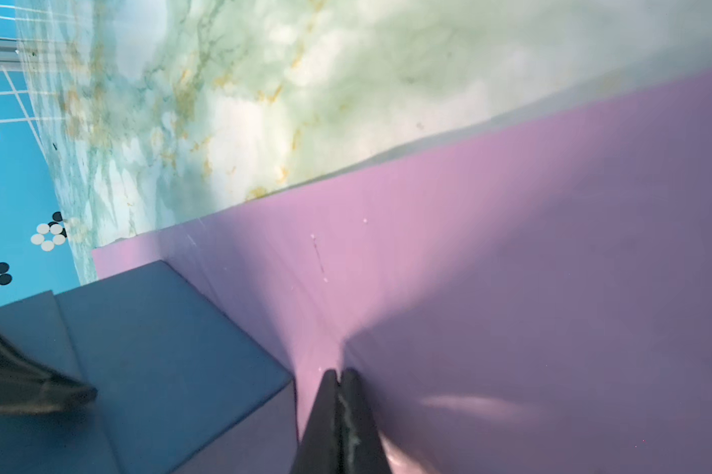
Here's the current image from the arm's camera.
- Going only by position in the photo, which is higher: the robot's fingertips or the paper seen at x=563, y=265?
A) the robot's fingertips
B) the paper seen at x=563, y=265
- B)
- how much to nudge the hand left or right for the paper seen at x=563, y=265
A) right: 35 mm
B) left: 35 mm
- A)
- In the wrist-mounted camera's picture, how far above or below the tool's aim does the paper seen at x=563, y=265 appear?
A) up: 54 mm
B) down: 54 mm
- A)
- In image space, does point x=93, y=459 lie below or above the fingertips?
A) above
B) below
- B)
